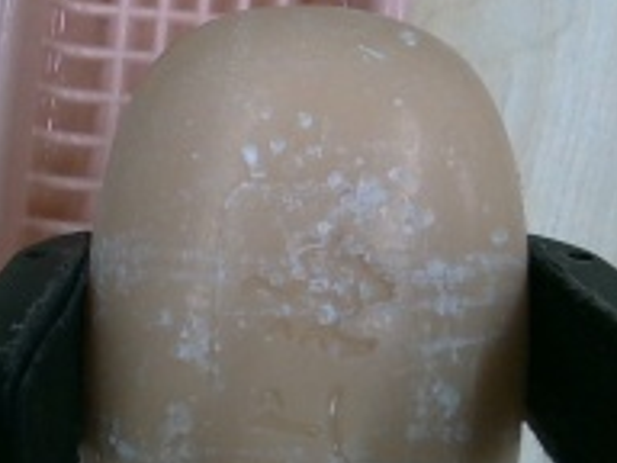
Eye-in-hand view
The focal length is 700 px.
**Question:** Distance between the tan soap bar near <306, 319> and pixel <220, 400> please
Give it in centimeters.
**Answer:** roughly 1.2cm

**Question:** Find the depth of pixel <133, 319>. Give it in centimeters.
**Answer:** roughly 7.5cm

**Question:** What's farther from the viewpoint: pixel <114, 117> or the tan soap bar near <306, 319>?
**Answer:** pixel <114, 117>

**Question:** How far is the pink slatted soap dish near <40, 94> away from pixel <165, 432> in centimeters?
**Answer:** roughly 9.8cm

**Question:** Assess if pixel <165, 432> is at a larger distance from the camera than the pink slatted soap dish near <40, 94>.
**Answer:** no

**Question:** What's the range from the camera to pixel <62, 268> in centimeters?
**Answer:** roughly 8.1cm

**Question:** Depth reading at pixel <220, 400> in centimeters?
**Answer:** roughly 7.2cm

